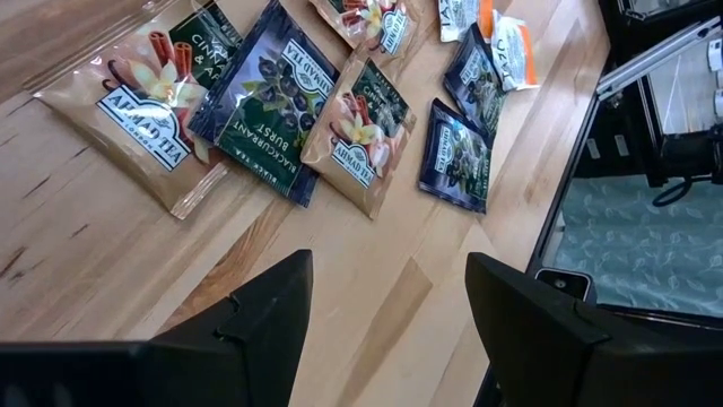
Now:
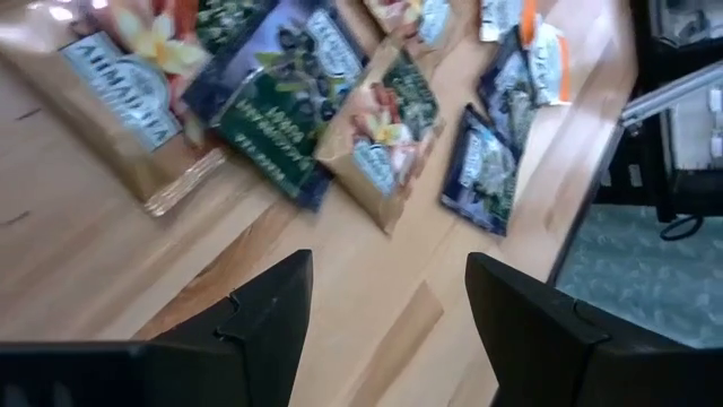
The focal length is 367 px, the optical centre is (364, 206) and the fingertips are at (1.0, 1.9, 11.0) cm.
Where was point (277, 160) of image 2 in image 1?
[269, 167]
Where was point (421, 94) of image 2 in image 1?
[390, 97]
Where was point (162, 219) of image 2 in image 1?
[184, 222]
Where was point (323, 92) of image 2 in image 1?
[301, 106]
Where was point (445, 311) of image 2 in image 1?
[434, 285]
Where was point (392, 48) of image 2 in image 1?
[358, 61]
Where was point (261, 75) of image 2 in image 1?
[248, 99]
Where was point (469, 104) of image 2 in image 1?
[435, 99]
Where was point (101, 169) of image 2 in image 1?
[134, 187]
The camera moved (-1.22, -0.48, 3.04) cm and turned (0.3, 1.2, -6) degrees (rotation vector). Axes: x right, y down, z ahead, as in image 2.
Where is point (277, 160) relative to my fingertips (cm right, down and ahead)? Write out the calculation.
Same point in image 1: (269, 167)
Lens distortion: small, but the parallax is too slight for a reliable depth
Depth by eye ≈ 13.7 cm
Right of the camera = (x − centre x) × depth / focal length = (277 − 364) × 13.7 / 367 = -3.2 cm
Down from the camera = (y − centre y) × depth / focal length = (160 − 206) × 13.7 / 367 = -1.7 cm
Offset = (right, down, depth) − fingertips = (-3.2, -1.7, 13.7) − (1.0, 1.9, 11.0) = (-4.2, -3.6, 2.7) cm
Would the fingertips close on that exact spot? no
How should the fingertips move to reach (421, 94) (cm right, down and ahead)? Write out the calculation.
Same point in image 1: (390, 97)
Lens distortion: small
Corrected for the turn = (390, 97) rotated by (-0.3, -1.2, 6) degrees = (393, 102)
Disparity in x = 393 − 421 = -28 px
Pixels from centre = 393 − 364 = 29 px
Depth = (focal length × move right − pixels from centre × move ahead) / disparity = (367 × (-1.22) − 29 × 3.04) / (-28) = (-447.74 − 88.16) / (-28) = -535.9 / (-28) = 19.1 cm
Right of the camera = (x − centre x) × depth / focal length = (421 − 364) × 19.1 / 367 = 3.0 cm
Down from the camera = (y − centre y) × depth / focal length = (94 − 206) × 19.1 / 367 = -5.8 cm
Offset = (right, down, depth) − fingertips = (3.0, -5.8, 19.1) − (1.0, 1.9, 11.0) = (2.0, -7.7, 8.1) cm
Would the fingertips close on that exact spot? no
